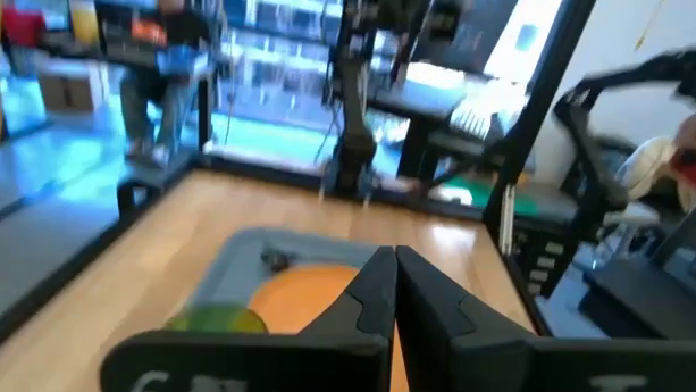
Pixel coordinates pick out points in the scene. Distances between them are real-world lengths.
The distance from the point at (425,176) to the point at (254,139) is 209.2 centimetres.
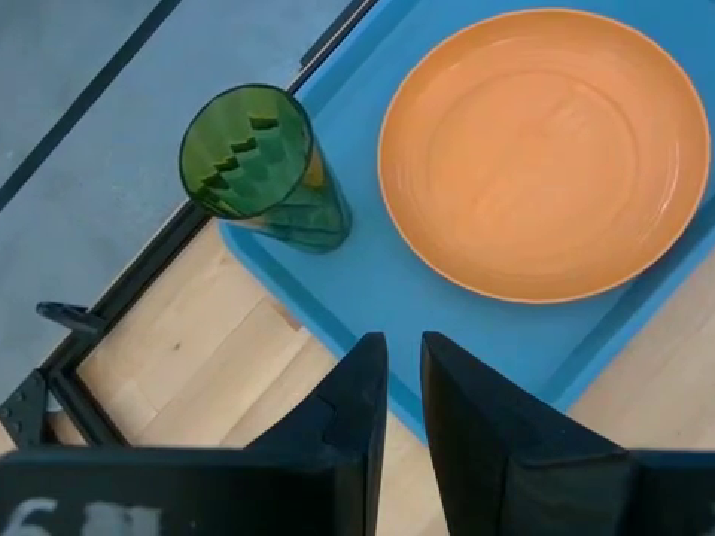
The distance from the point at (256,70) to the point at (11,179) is 99.9 centimetres.
